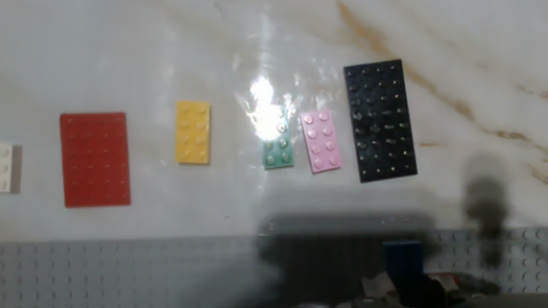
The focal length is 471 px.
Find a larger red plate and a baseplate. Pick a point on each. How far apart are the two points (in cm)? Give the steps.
Larger red plate: pixel (95, 158), depth ≈ 24.3 cm
Baseplate: pixel (87, 295), depth ≈ 24.4 cm
Gap in the image plane ≈ 7.0 cm
Depth gap = 24.4 − 24.3 = 0.1 cm
Distance = √(gap in the image plane² + depth gap²) = √(7.0² + 0.1²) = 7.0 cm
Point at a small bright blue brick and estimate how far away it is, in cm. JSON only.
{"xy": [402, 260], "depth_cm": 19.6}
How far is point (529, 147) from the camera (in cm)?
26.8
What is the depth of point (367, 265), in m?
0.260
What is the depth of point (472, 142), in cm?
26.5
